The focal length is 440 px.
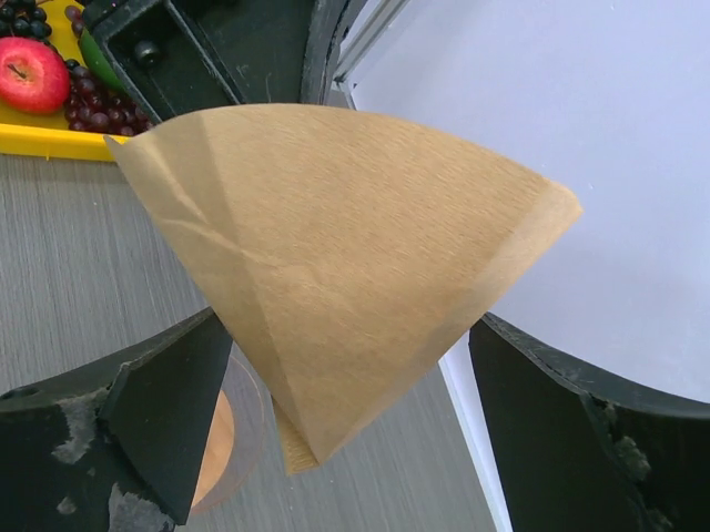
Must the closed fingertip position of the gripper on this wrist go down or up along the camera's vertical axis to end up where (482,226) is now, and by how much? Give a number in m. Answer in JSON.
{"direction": "up", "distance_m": 0.027}

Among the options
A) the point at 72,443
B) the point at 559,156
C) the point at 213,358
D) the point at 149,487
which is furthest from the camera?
the point at 559,156

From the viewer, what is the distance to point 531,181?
103mm

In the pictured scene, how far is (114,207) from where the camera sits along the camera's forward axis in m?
0.54

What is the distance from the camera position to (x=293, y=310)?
4.48 inches

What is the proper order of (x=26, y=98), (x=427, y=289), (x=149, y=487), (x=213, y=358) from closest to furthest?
1. (x=149, y=487)
2. (x=427, y=289)
3. (x=213, y=358)
4. (x=26, y=98)

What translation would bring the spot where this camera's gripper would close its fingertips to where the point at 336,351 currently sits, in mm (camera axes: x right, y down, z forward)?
(-3, 5, -32)

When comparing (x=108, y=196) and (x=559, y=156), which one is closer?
(x=108, y=196)

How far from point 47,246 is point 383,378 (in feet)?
1.66

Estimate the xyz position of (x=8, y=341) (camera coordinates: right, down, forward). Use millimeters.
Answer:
(-347, 76, 428)

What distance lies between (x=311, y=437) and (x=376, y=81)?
0.86 m

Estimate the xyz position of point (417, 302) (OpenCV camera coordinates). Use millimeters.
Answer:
(16, 9, 113)

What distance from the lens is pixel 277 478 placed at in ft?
1.73

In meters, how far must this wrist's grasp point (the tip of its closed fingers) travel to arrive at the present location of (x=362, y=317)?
0.04

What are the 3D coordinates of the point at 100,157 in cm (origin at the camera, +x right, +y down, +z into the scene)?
(-32.0, -13.5, 53.8)

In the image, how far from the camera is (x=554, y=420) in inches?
3.41

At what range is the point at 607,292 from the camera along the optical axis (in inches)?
22.58

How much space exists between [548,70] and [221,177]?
645 mm

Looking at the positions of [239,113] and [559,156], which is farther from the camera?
[559,156]

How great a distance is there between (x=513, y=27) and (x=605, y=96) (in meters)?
0.19

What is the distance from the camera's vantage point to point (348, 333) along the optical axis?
0.380ft

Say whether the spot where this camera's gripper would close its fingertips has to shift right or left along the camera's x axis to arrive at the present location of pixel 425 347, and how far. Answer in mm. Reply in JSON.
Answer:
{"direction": "right", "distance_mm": 21}

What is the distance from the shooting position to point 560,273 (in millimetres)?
618

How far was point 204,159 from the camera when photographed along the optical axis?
10.4 centimetres

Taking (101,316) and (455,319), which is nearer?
(455,319)

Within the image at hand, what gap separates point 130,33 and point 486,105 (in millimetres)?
658

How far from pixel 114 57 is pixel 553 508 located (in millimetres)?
156
